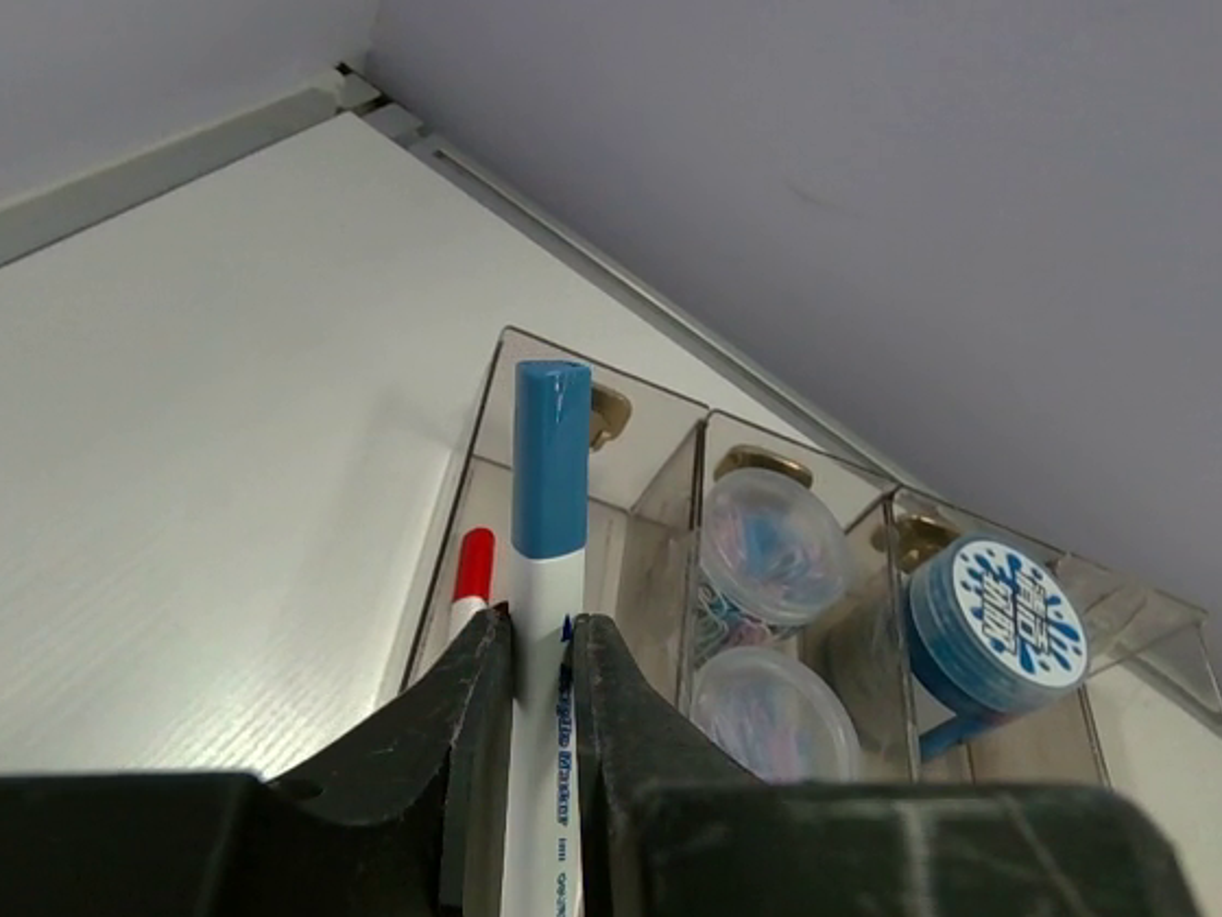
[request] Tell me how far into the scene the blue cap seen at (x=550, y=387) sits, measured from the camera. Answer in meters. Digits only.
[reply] 0.130
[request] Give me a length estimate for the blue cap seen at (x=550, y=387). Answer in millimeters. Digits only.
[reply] 30
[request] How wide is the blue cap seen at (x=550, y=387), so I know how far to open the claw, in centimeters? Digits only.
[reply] 1.2
